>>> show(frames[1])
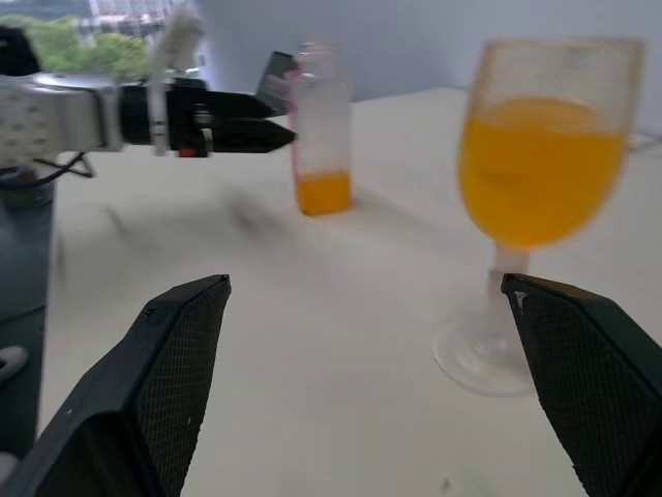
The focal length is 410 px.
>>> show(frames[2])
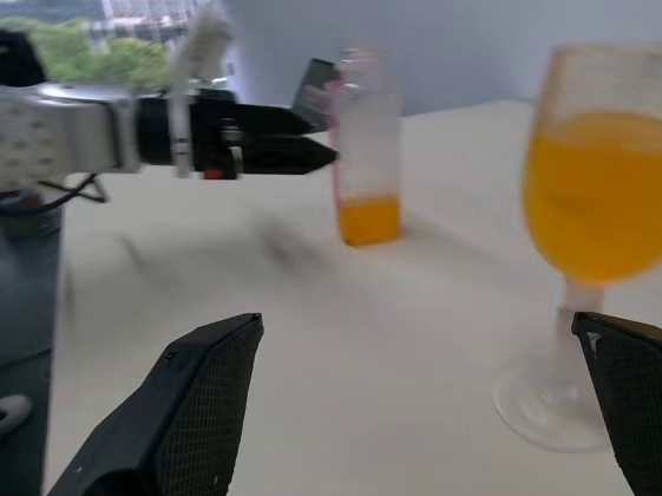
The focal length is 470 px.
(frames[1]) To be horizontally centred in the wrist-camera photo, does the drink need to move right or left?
left
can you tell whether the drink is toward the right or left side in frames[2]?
right
